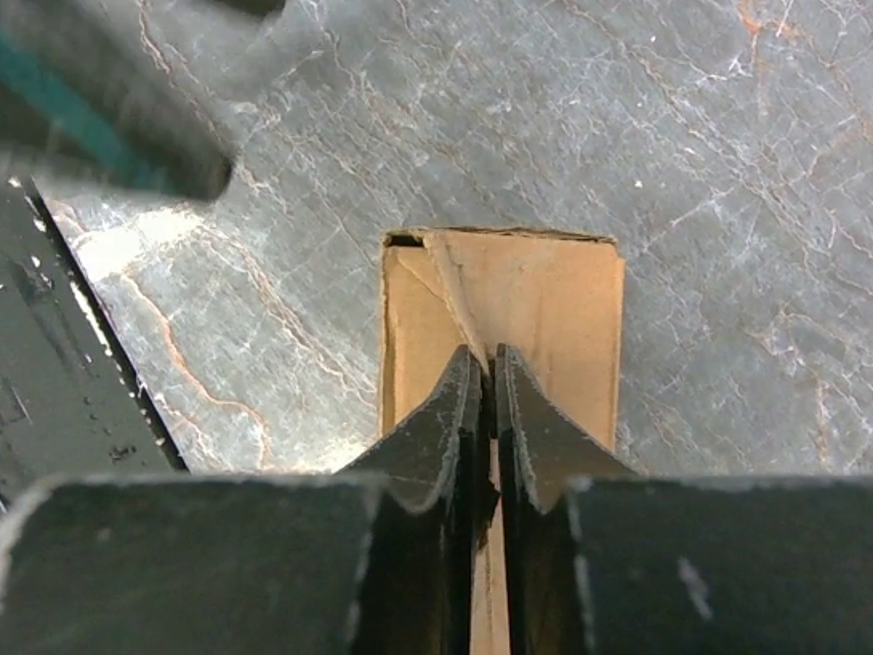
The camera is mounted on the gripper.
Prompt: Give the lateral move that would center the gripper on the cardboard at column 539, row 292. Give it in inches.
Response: 0.5 in to the right

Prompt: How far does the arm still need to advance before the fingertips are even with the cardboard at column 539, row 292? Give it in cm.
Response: 1.6 cm

